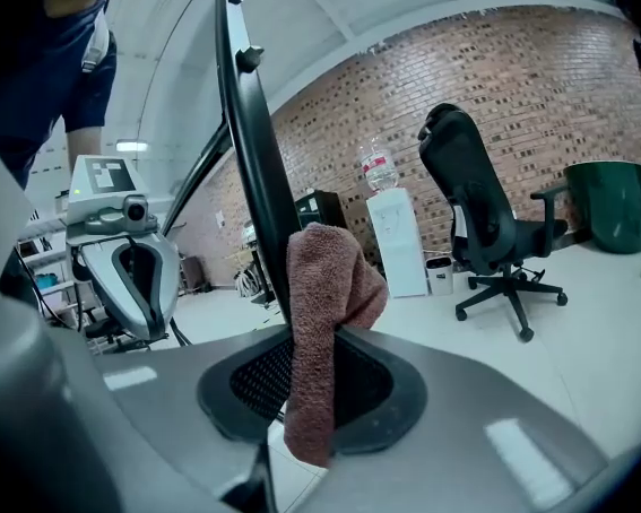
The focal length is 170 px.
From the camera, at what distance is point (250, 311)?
1.957m

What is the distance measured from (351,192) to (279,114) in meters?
1.419

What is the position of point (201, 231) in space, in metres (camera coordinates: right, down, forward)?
(-2.921, -0.593, 3.679)

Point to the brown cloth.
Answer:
(323, 297)

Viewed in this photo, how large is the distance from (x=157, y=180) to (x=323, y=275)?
12.481 ft

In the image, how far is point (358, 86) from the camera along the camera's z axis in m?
1.212

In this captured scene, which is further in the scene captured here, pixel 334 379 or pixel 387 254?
pixel 387 254

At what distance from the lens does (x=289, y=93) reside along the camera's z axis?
5.087 ft

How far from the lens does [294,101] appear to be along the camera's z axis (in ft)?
5.175

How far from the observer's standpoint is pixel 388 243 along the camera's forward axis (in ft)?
3.954

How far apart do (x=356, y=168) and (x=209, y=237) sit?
354.1cm

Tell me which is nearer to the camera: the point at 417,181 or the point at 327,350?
the point at 327,350

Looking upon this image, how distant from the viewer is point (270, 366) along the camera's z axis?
0.079 metres

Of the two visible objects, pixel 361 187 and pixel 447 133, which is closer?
pixel 447 133

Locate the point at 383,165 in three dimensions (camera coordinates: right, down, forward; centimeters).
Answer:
(46.6, -65.5, 111.3)

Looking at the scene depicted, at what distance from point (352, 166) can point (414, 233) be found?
0.903 m

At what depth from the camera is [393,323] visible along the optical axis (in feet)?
3.303

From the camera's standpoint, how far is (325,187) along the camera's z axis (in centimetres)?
174.1
